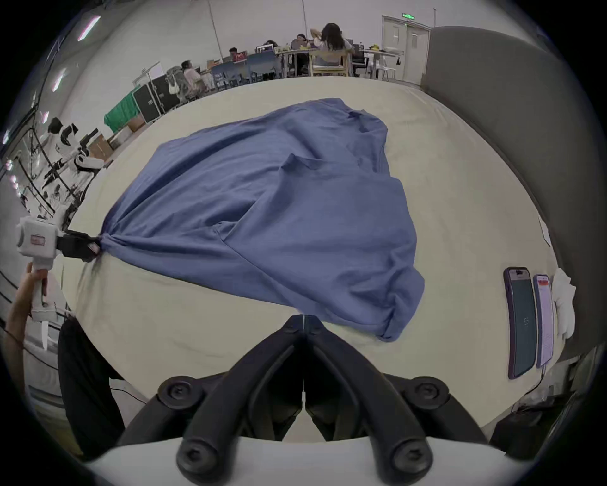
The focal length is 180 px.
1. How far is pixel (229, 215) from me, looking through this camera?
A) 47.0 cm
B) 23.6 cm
B
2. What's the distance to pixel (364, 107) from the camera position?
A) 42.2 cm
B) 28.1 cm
A
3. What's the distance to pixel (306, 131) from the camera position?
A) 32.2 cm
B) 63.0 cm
A
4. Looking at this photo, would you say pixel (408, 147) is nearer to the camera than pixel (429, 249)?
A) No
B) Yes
A
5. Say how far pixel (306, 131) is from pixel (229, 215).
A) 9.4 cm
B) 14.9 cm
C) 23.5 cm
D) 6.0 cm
C
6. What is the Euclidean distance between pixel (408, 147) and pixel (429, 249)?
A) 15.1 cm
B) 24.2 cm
B
